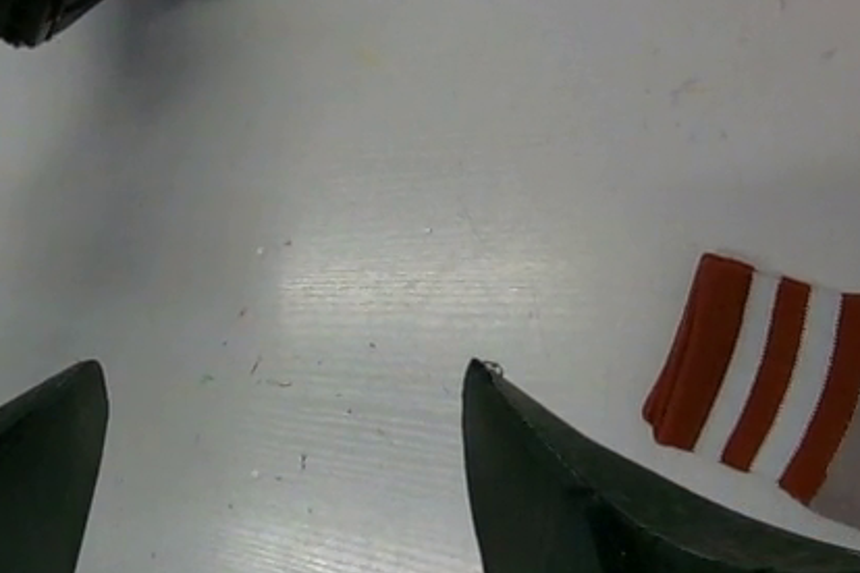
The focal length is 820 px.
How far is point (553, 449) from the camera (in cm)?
10.0
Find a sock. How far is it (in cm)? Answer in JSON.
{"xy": [802, 385], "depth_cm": 27.9}
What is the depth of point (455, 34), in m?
0.366
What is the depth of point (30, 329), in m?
0.487
